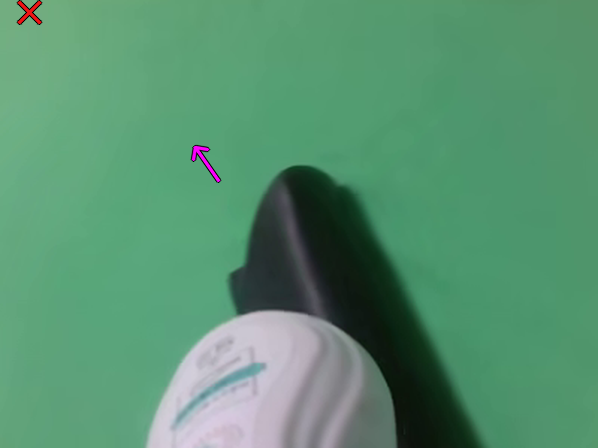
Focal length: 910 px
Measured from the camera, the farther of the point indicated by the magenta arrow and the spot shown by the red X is the spot shown by the red X.
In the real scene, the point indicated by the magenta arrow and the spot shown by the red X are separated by 19.5 centimetres, point to point.
